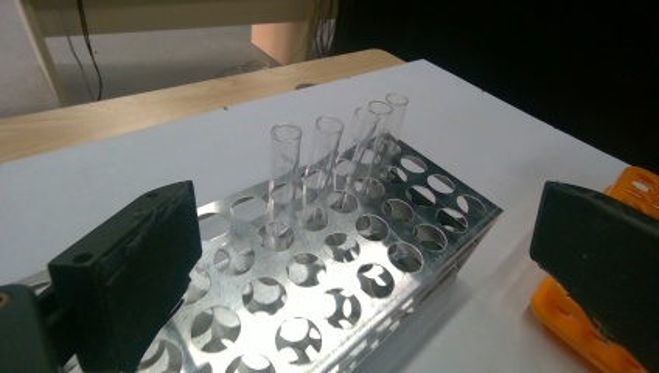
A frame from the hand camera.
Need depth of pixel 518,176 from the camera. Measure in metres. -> 0.385
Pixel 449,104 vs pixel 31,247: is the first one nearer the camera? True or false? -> False
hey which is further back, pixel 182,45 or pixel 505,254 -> pixel 182,45
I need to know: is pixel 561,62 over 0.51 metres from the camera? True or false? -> True
